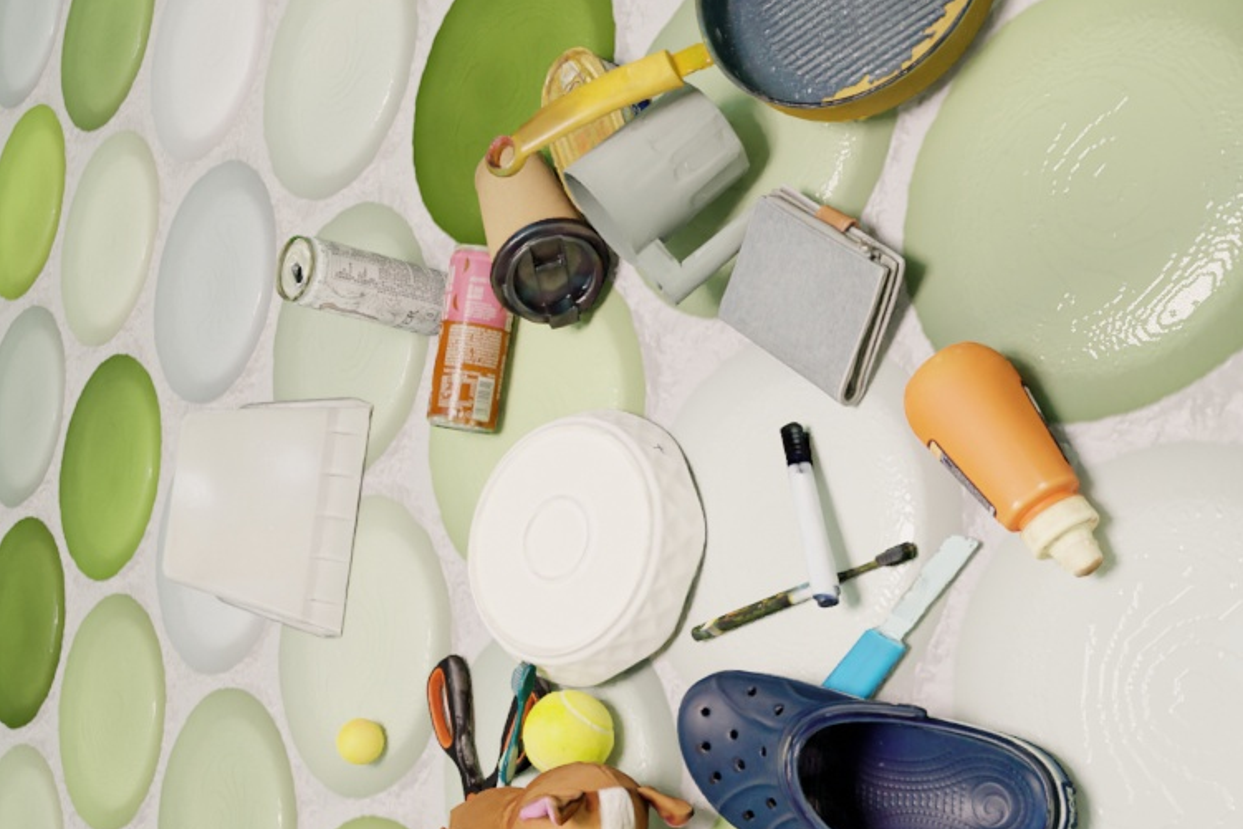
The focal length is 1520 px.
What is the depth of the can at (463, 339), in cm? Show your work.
Edge pixels: (485, 251), (460, 430)
Actual span ≈ 14.7 cm
Span in the image = sqrt((485 - 460)^2 + (430 - 251)^2) = 181 px
Depth = focal length * actual span / span in the image = 1520 * 14.7 / 181 = 123.4 cm
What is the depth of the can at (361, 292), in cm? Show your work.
Edge pixels: (277, 264), (445, 305)
Actual span ≈ 14.5 cm
Span in the image = sqrt((445 - 277)^2 + (305 - 264)^2) = 173 px
Depth = focal length * actual span / span in the image = 1520 * 14.5 / 173 = 127.4 cm
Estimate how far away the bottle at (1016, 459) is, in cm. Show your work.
Edge pixels: (924, 361), (1104, 557)
Actual span ≈ 15.0 cm
Span in the image = sqrt((1104 - 924)^2 + (557 - 361)^2) = 266 px
Depth = focal length * actual span / span in the image = 1520 * 15.0 / 266 = 85.7 cm
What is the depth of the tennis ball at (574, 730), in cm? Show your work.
Edge pixels: (521, 732), (616, 731)
Actual span ≈ 6.8 cm
Span in the image = sqrt((616 - 521)^2 + (732 - 731)^2) = 95 px
Depth = focal length * actual span / span in the image = 1520 * 6.8 / 95 = 108.8 cm
